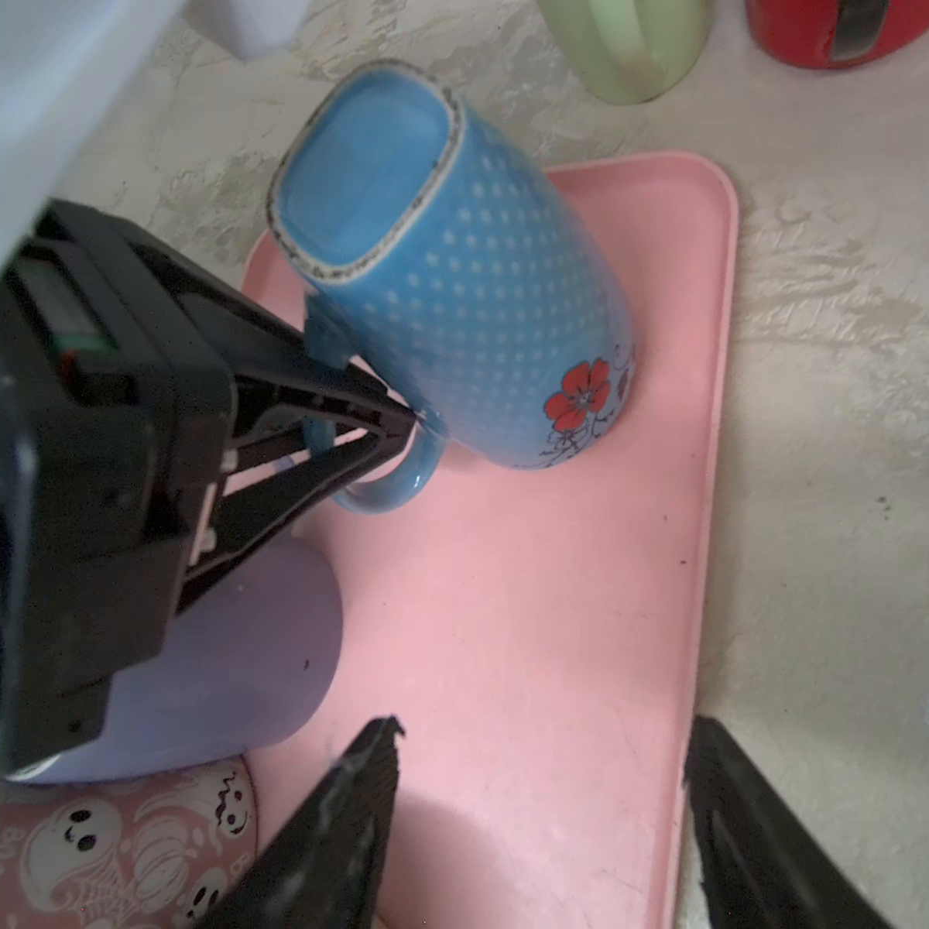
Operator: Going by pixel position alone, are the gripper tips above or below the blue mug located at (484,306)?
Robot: Below.
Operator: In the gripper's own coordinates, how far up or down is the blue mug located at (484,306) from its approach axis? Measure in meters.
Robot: Up 0.060 meters.
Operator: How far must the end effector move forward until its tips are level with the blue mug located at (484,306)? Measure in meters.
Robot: Approx. 0.070 meters.
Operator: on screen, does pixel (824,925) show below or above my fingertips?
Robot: Below.
